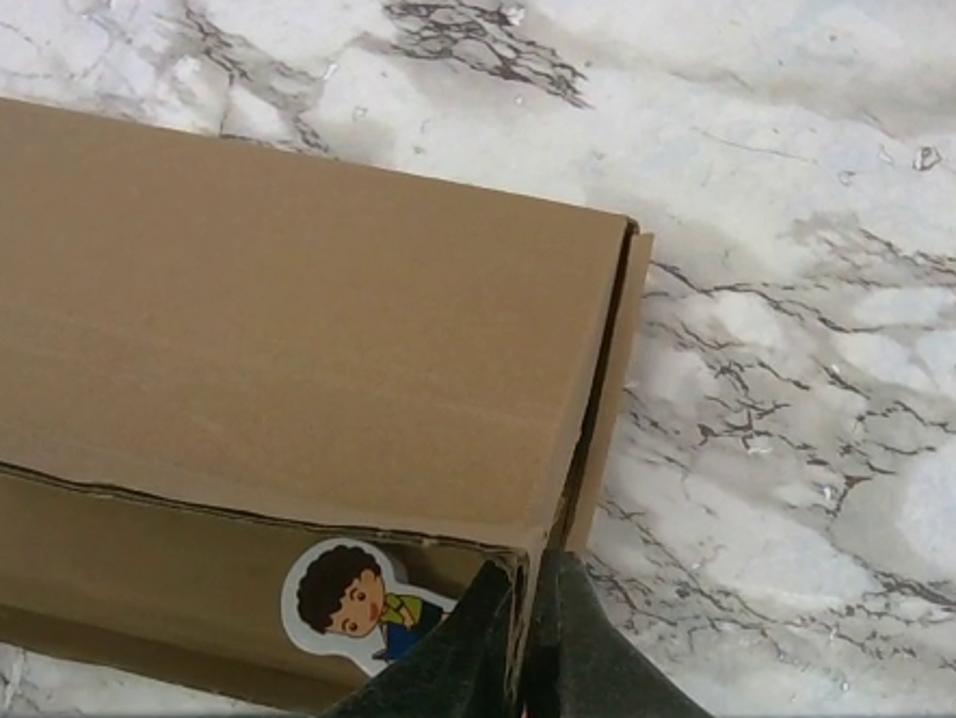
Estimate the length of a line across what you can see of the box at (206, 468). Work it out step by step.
Real size ~ 14.0 cm
Opposite edges: (166, 678), (267, 149)
Apparent size = sqrt((267 - 166)**2 + (678 - 149)**2) = 539 px
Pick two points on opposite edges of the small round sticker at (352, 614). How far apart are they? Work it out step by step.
Real size ~ 2.8 cm
Opposite edges: (324, 654), (391, 561)
Apparent size = sqrt((391 - 324)**2 + (654 - 561)**2) = 115 px
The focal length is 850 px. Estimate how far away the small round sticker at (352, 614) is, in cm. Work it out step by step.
Depth = focal length * real size / apparent size = 850 * 2.8 / 115 = 20.7 cm
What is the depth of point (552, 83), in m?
0.256
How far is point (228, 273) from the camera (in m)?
0.182
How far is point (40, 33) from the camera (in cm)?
26.4
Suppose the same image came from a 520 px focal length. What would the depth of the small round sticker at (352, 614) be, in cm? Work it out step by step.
Depth = focal length * real size / apparent size = 520 * 2.8 / 115 = 12.7 cm
